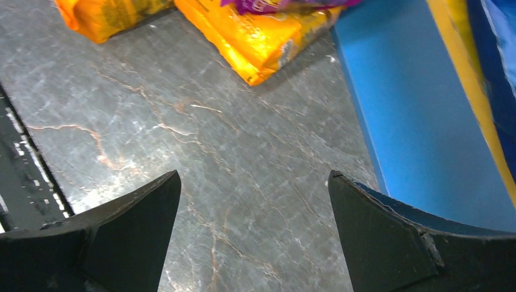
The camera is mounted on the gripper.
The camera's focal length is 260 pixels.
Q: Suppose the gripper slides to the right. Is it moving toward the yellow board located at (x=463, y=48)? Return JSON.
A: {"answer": true}
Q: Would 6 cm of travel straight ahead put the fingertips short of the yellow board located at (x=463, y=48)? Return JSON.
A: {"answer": true}
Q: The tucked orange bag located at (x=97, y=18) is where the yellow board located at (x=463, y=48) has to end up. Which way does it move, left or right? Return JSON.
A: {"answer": "left"}
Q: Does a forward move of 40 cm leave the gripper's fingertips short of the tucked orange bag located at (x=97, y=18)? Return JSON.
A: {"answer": false}
